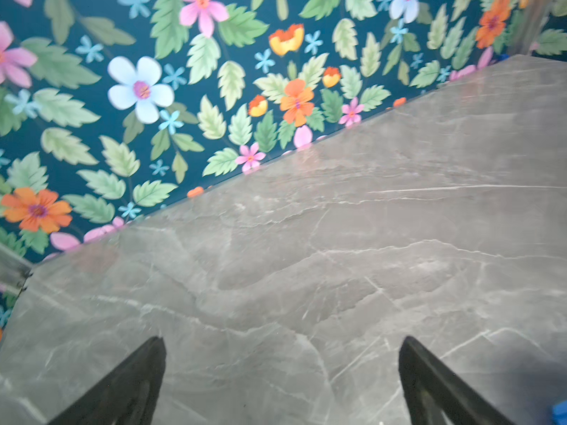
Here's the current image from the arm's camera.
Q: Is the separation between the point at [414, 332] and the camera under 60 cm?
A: Yep
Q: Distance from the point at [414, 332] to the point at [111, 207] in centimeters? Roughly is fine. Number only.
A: 52
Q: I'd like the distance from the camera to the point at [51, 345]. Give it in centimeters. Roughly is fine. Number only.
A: 32
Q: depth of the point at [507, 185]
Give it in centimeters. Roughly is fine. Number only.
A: 33
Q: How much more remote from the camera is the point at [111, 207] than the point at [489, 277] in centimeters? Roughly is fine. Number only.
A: 20
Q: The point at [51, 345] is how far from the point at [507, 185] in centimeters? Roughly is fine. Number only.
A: 66
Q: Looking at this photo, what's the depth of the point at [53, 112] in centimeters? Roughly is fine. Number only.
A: 35
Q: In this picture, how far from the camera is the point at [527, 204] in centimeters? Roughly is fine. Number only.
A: 31
